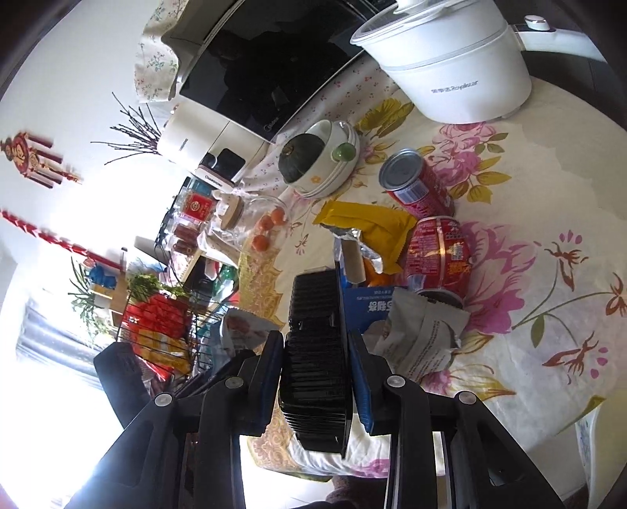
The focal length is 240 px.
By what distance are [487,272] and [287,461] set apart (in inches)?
14.09

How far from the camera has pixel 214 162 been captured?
543 mm

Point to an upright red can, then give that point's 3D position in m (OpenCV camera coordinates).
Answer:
(415, 183), at (0.086, -0.079, 0.186)

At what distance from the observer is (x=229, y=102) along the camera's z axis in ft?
1.187

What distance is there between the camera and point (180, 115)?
0.432m

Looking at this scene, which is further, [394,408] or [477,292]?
[477,292]

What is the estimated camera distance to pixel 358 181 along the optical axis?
1.249 ft

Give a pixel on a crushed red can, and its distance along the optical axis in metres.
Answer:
(443, 250), 0.199 metres

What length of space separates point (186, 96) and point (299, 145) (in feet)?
0.865

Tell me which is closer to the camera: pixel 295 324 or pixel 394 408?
pixel 394 408

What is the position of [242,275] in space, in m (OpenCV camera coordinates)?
(-0.189, 0.000, 0.611)

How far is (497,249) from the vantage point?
0.180 meters

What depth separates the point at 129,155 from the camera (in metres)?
0.587

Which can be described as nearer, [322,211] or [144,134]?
[322,211]

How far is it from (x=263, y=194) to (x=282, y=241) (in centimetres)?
17.0

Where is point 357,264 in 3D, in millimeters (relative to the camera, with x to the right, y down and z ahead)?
(47, -13, 267)

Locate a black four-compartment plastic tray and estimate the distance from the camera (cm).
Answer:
[313, 352], 10.7 cm

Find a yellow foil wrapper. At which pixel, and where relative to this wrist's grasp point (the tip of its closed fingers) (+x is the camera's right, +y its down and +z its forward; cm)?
(372, 223), offset (6.4, -9.5, 13.5)

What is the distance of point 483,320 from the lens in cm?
17.2

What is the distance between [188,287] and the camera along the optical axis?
102.4 cm

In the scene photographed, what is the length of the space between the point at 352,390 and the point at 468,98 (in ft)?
1.058
